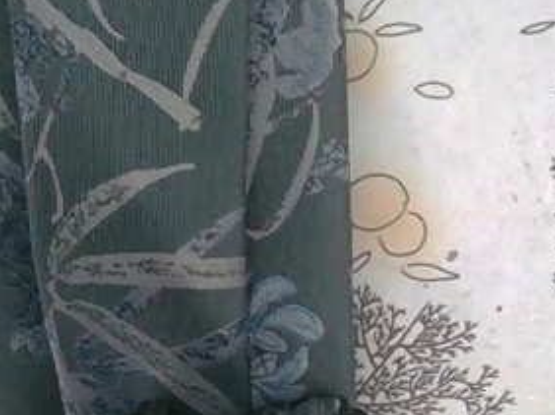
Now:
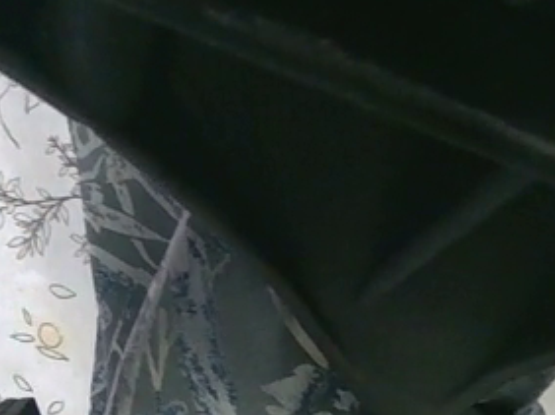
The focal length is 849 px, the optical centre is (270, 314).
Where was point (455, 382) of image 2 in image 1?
out of view
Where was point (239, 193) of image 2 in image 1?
moved
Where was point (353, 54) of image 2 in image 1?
moved
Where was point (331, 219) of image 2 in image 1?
out of view
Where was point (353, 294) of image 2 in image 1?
out of view
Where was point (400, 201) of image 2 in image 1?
out of view
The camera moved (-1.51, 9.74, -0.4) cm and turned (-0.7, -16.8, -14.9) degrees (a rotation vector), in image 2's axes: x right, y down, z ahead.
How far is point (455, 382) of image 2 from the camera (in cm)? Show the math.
Match in image 1: out of view, so can't triangulate
Depth by eye ≈ 11.9 cm
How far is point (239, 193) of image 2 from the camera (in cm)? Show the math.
Match in image 1: it moved, so can't triangulate
Depth by eye ≈ 9.4 cm
